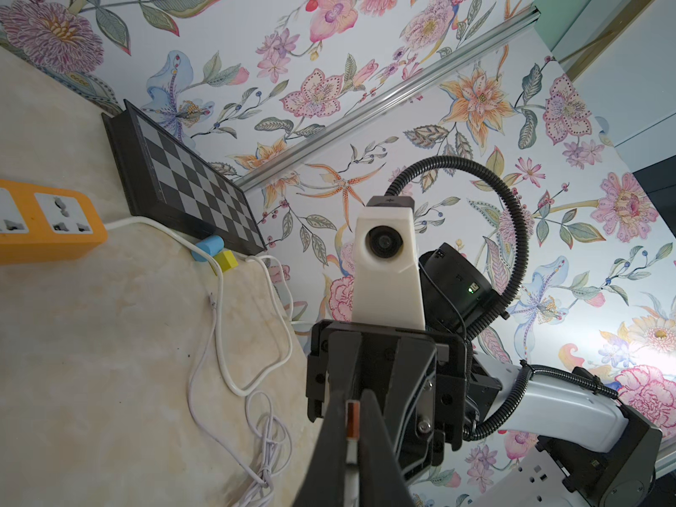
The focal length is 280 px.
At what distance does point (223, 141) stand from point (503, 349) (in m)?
0.821

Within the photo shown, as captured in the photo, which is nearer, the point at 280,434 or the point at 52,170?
the point at 52,170

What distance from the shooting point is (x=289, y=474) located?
16.33 inches

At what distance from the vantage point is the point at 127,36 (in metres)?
0.377

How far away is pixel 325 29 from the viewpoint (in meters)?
0.508

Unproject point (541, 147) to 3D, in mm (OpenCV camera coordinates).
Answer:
(552, -269, 731)

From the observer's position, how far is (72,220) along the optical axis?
248 mm

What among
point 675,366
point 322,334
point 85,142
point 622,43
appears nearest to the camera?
point 322,334

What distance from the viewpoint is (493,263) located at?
72.4cm

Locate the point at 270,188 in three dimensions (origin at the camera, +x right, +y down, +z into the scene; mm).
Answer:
(-191, -176, 828)

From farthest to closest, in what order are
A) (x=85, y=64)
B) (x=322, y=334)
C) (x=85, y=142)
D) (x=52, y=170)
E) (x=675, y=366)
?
(x=675, y=366) > (x=85, y=64) > (x=85, y=142) > (x=52, y=170) > (x=322, y=334)

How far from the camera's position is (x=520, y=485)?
1.176ft

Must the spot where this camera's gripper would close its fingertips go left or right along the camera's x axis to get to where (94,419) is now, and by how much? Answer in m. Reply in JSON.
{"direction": "left", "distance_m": 0.185}

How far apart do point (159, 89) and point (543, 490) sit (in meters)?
0.753

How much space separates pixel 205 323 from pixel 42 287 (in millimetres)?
183

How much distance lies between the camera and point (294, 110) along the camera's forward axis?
0.663 metres

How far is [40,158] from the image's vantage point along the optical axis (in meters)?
0.284

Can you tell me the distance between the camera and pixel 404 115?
791mm

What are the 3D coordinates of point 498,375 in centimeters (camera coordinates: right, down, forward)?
(16.0, 11.4, 27.6)

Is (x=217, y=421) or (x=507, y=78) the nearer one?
(x=217, y=421)

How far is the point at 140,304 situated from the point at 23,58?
1.023 feet

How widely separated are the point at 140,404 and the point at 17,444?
0.085m

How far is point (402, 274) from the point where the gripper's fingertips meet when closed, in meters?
0.079

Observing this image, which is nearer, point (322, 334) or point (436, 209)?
point (322, 334)

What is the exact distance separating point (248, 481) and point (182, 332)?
0.584ft

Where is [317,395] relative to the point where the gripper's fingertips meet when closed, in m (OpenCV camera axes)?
(-0.018, 0.038, 0.092)

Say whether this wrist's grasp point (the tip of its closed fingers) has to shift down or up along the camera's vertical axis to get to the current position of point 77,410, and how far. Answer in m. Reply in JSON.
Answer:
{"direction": "down", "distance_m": 0.056}
